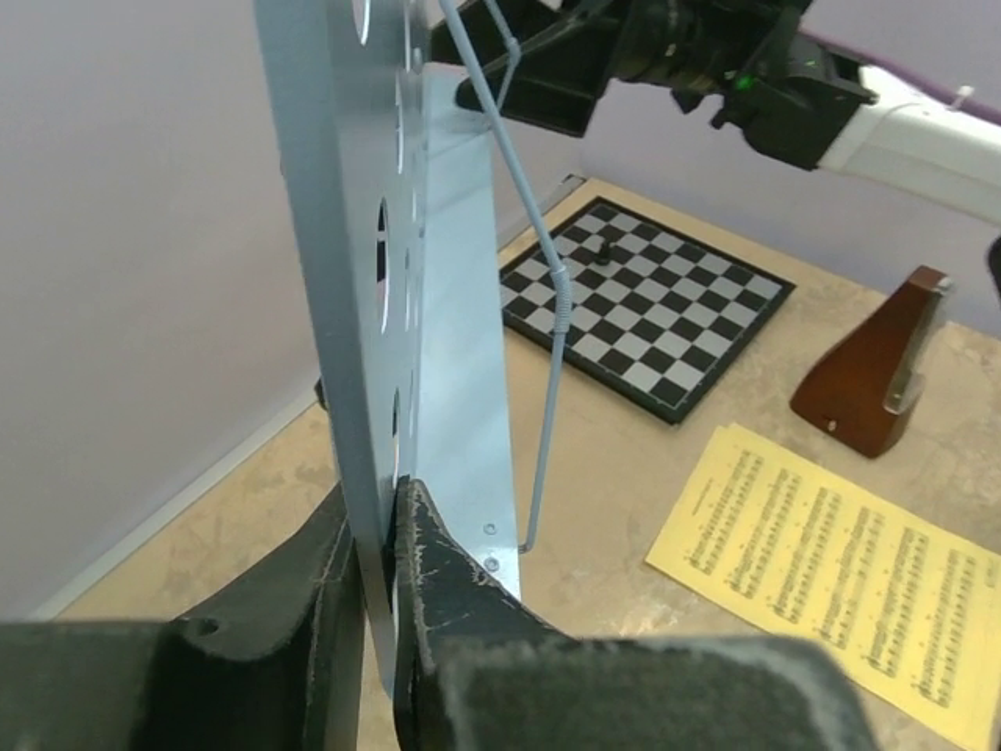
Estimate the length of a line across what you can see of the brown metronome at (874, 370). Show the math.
Real size ≈ 20.5 cm
Edges: (834, 437), (936, 270)
Size in the image = √((936 - 834)² + (437 - 270)²) = 196 px
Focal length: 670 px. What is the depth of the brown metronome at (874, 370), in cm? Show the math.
Distance = focal length · real size / size in the image = 670 · 20.5 / 196 = 70.1 cm
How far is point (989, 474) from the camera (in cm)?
71.9
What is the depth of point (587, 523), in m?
0.693
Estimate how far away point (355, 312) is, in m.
0.083
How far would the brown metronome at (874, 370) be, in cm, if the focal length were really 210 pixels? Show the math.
Distance = focal length · real size / size in the image = 210 · 20.5 / 196 = 22.0 cm
